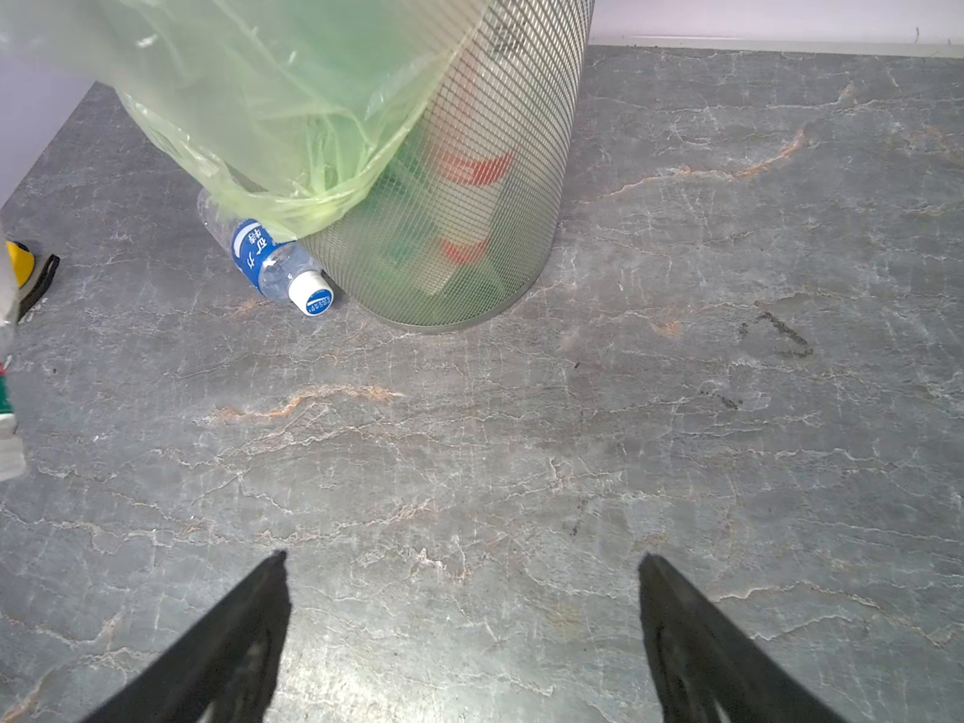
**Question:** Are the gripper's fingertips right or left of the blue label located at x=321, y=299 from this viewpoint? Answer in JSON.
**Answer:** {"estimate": "right"}

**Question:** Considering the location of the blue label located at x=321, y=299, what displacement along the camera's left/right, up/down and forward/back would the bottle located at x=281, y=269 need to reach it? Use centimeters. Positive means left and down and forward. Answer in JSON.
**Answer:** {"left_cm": -3.1, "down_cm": 2.3, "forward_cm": 0.7}

